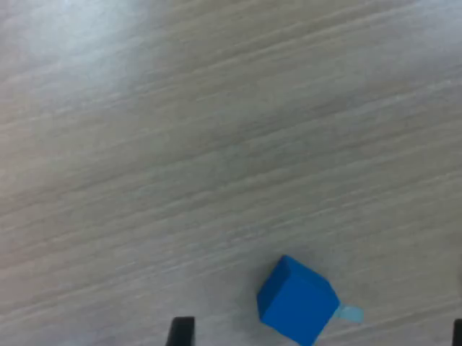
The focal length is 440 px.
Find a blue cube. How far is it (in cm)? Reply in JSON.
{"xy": [297, 300], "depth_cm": 18.9}
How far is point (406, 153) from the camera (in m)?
0.20
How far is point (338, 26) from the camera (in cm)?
19.3
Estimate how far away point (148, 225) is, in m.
0.21
